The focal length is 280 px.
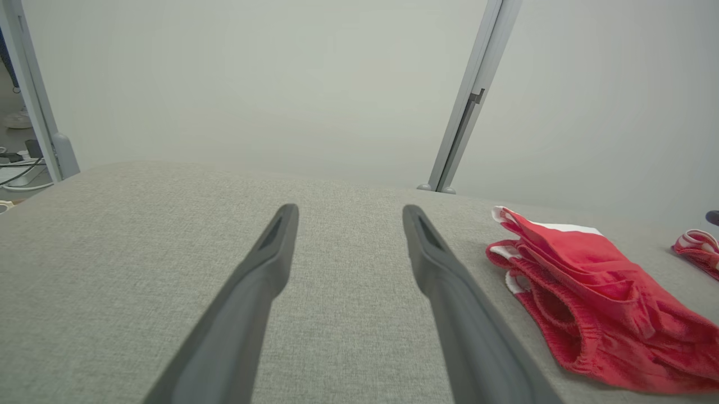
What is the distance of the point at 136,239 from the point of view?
0.817 ft

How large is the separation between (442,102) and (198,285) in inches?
24.00

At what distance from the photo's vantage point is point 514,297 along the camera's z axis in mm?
253

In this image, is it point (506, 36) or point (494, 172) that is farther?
point (494, 172)

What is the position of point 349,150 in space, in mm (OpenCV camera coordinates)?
(-29, -105, 702)

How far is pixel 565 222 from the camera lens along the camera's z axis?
0.415 metres

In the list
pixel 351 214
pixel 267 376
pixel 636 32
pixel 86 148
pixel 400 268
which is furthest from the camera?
pixel 86 148

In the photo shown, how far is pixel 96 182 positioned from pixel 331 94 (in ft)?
1.490

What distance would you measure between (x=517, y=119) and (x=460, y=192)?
0.752 ft

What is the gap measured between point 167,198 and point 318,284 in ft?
0.714

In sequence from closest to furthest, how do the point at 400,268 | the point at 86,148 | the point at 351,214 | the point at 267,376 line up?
the point at 267,376, the point at 400,268, the point at 351,214, the point at 86,148

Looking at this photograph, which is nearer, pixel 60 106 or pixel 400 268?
pixel 400 268

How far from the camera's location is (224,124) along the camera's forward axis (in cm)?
66.5

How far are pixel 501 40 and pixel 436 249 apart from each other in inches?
26.50

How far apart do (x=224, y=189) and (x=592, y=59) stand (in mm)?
798

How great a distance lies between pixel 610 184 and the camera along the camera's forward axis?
76.3 centimetres

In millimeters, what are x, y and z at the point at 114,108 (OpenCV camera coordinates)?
(-595, -201, 641)

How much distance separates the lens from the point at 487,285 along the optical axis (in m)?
0.259

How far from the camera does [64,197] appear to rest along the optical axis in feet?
0.970

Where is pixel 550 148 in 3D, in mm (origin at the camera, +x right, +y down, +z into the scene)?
(493, -112, 708)

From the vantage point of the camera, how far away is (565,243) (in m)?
0.241

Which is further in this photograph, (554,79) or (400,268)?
(554,79)

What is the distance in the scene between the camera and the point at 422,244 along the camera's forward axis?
0.275 ft
